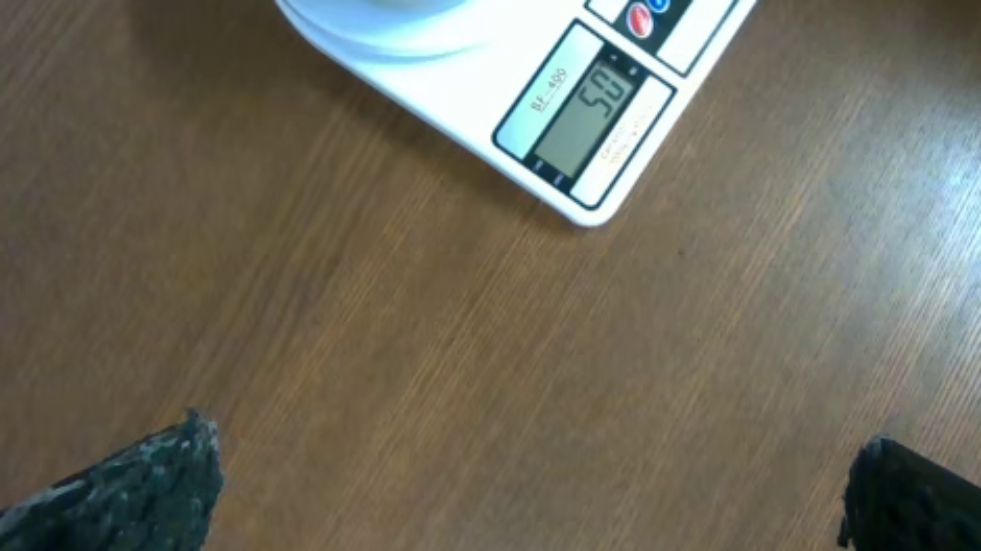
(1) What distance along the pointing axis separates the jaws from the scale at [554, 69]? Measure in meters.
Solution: approximately 0.226 m
